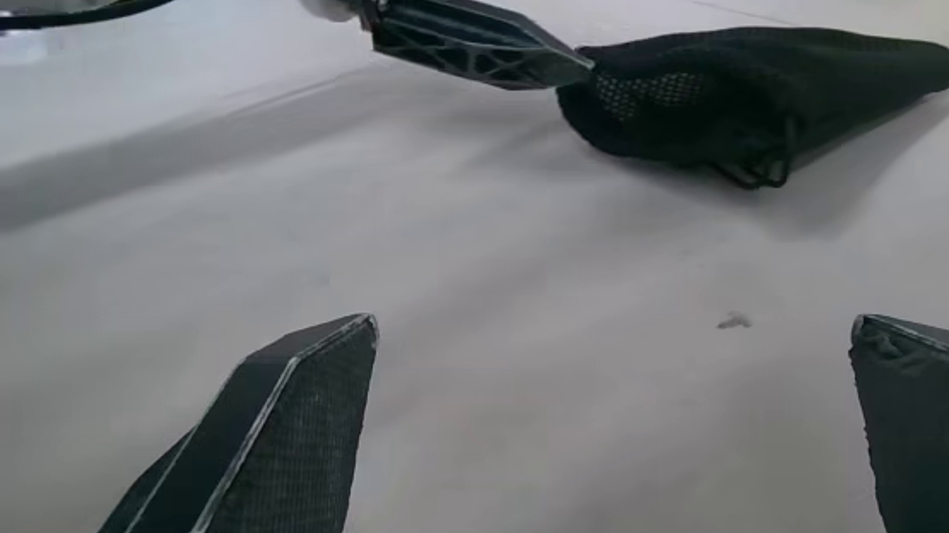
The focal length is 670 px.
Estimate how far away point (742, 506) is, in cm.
12.2
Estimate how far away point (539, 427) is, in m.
0.147
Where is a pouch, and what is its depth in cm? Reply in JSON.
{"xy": [770, 89], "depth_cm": 20.4}
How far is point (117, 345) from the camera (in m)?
0.187
